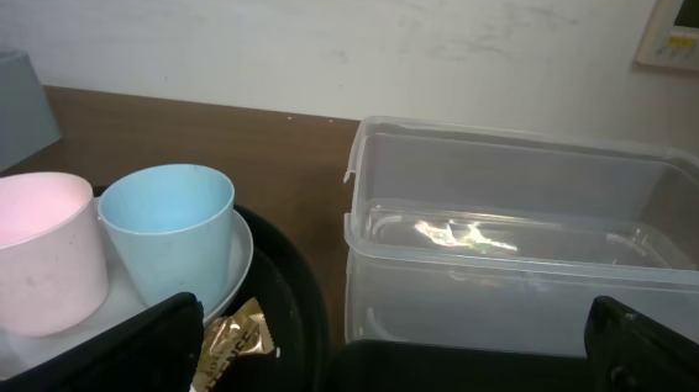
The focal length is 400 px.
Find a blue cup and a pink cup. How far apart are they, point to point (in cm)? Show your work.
Blue cup: pixel (166, 206), depth ≈ 29.0 cm
Pink cup: pixel (53, 268), depth ≈ 23.6 cm
Offset across the image ≈ 4.9 cm
Depth offset = 29.0 − 23.6 = 5.4 cm
Total distance = √(offset across the image² + depth offset²) = √(4.9² + 5.4²) = 7.3 cm
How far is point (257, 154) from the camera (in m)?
0.499
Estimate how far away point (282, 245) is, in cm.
33.3
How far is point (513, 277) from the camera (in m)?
0.230
